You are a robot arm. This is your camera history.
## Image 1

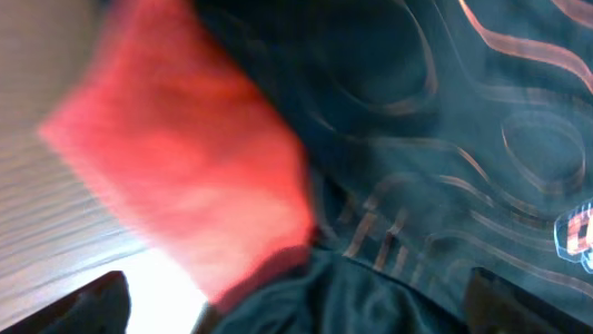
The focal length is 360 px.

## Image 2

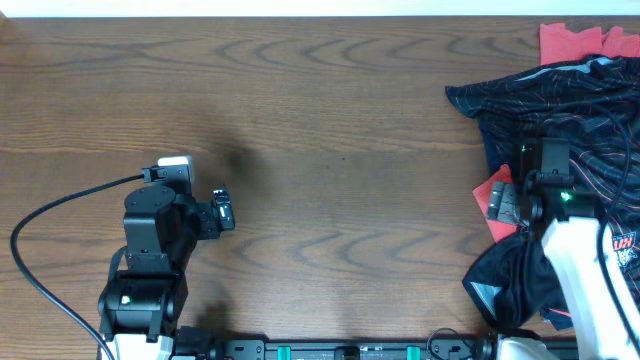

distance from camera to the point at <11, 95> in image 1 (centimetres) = 15.8
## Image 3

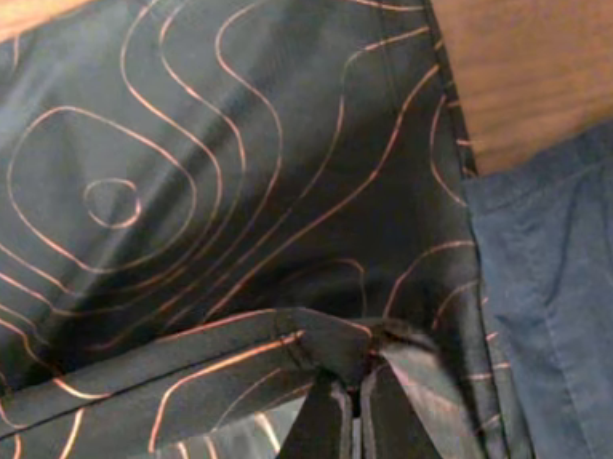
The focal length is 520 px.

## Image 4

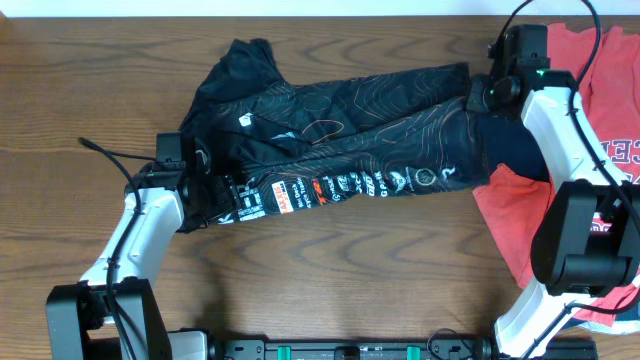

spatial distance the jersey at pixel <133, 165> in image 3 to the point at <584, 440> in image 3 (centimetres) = 19.7
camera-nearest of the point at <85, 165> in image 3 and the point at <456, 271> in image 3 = point at <456, 271> in image 3
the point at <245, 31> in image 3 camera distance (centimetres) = 20.0
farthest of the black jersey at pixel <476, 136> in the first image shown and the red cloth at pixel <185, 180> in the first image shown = black jersey
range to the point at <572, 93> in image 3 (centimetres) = 17.1
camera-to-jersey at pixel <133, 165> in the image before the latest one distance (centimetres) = 21.4
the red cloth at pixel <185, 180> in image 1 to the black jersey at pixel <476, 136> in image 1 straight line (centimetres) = 15.5
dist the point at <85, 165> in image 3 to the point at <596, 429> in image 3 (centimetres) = 21.7
